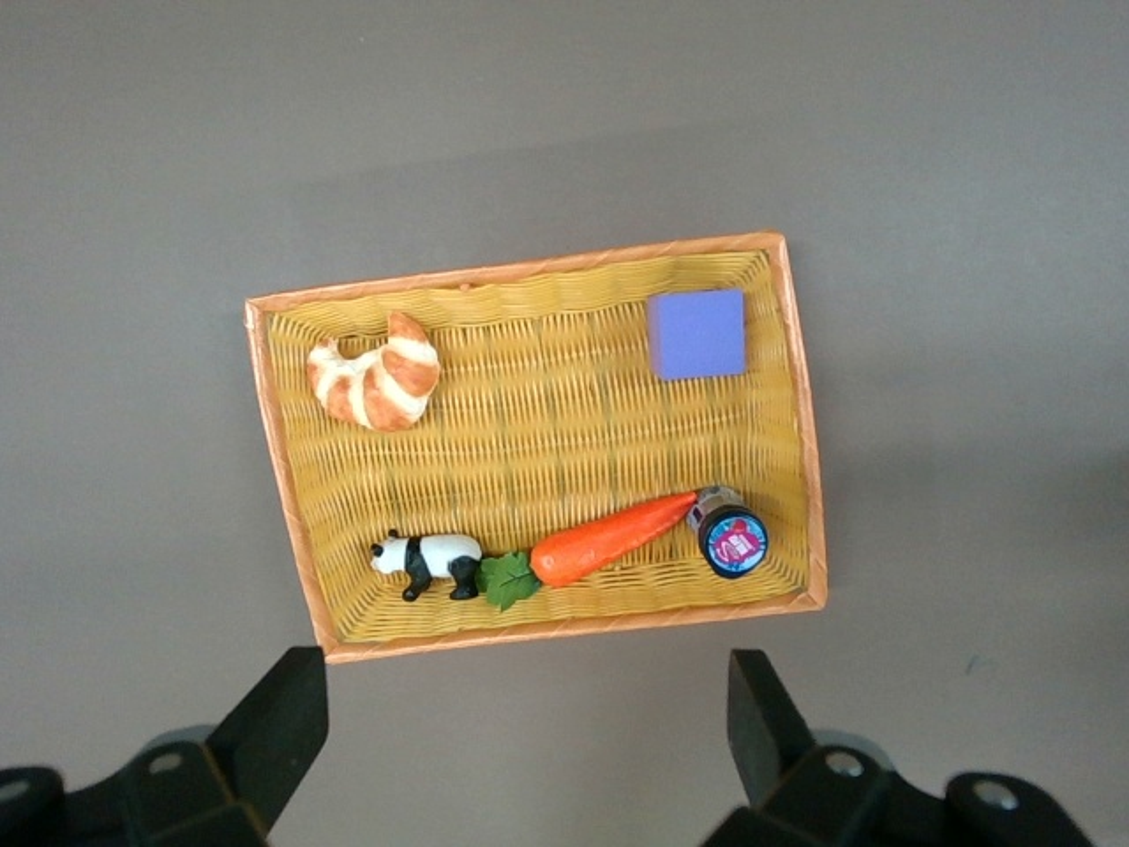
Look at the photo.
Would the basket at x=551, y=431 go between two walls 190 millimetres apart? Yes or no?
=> No
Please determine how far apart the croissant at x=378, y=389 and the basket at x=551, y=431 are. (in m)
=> ~0.141 metres
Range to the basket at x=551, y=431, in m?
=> ~0.561 metres
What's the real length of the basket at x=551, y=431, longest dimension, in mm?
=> ~396 millimetres
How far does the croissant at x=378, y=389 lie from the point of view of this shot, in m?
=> ~0.511 metres
